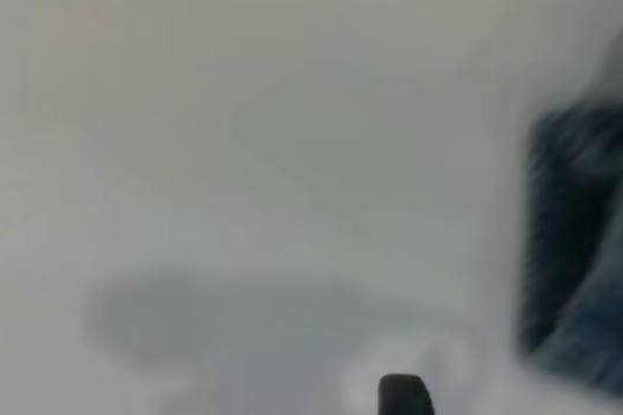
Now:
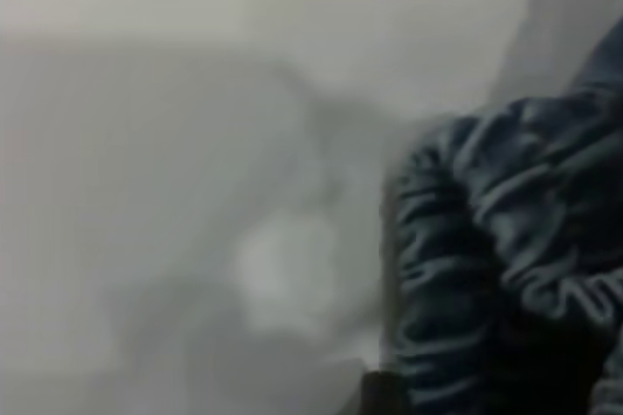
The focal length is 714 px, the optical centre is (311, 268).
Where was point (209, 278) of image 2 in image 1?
[442, 175]
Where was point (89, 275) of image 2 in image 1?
[394, 167]
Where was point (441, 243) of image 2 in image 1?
[551, 158]
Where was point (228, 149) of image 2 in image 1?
[454, 121]
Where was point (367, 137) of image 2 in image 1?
[520, 120]
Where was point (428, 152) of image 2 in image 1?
[547, 121]
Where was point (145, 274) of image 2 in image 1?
[416, 169]
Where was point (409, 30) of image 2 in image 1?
[544, 74]
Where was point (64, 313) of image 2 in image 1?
[383, 181]
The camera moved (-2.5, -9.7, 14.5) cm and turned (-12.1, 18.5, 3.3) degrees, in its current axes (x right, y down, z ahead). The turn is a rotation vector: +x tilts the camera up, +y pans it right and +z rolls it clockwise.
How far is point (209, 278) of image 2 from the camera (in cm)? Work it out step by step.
Match in image 1: (442, 175)
Lens distortion: small
With the camera's turn undone = (442, 175) rotated by (12.1, -18.5, -3.3) degrees = (199, 14)
Disparity in y = 14 - 278 = -264 px
Pixels from centre = 14 - 268 = -254 px
Depth = (focal length * move down - pixels from centre * move ahead) / disparity = (714 * (-9.7) - (-254) * 14.5) / (-264) = (-6925.8 - (-3683)) / (-264) = -3242.8 / (-264) = 12.3 cm
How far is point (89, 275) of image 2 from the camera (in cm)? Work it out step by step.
Match in image 1: (394, 167)
Lens distortion: small
With the camera's turn undone = (394, 167) rotated by (12.1, -18.5, -3.3) degrees = (147, 4)
Disparity in y = 4 - 275 = -271 px
Pixels from centre = 4 - 268 = -264 px
Depth = (focal length * move down - pixels from centre * move ahead) / disparity = (714 * (-9.7) - (-264) * 14.5) / (-271) = (-6925.8 - (-3828)) / (-271) = -3097.8 / (-271) = 11.4 cm
